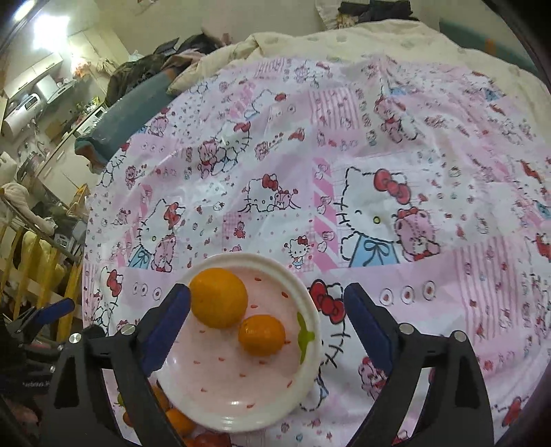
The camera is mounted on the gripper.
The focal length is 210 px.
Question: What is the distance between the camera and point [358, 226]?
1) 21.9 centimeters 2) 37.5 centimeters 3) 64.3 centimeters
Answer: 1)

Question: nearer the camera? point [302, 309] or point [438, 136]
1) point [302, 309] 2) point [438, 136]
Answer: 1)

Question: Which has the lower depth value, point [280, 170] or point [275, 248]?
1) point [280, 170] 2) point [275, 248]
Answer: 2)

